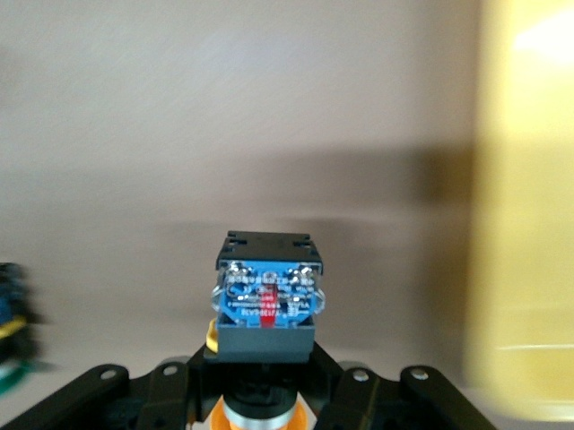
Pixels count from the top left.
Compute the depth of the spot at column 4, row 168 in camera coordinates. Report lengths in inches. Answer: 7.8 in
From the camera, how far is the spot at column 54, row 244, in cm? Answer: 20.9 cm
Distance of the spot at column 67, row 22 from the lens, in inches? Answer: 6.9 in
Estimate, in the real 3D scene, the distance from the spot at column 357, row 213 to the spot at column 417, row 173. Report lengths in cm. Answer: 3.8 cm
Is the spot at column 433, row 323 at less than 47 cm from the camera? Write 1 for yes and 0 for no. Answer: 1
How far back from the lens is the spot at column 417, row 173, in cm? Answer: 18.2 cm
